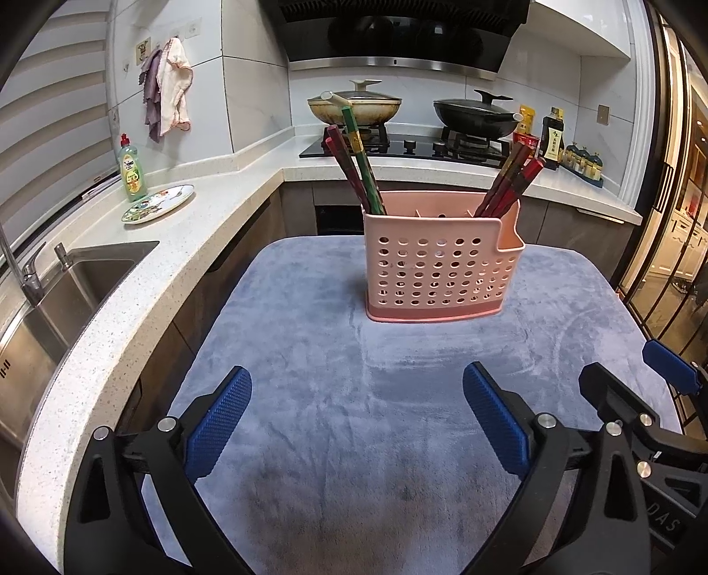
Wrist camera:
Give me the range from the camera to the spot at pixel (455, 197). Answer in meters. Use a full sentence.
The spot at pixel (455, 197) sits 0.285 meters from the camera.
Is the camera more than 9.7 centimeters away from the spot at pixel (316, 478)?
Yes
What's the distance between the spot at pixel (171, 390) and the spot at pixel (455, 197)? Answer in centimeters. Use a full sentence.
The vector from the spot at pixel (171, 390) to the spot at pixel (455, 197) has a length of 45.0 centimeters.
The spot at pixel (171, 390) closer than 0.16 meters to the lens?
No
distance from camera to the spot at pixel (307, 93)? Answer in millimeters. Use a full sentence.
The range from the camera to the spot at pixel (307, 93) is 984 millimeters.
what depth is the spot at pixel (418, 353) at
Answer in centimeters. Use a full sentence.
Measured from the camera, the spot at pixel (418, 353) is 29.3 centimeters away.
